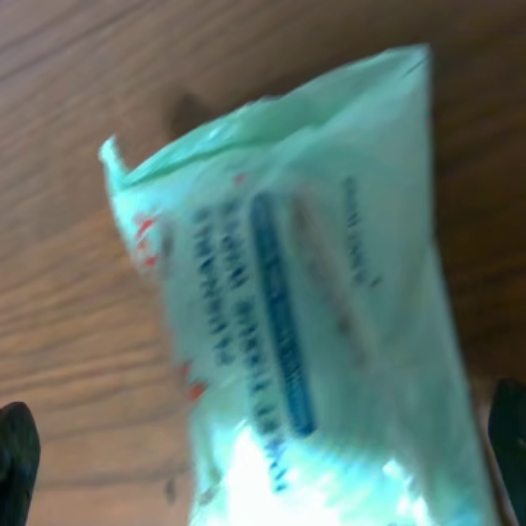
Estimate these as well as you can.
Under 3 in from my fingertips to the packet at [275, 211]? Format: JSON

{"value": true}

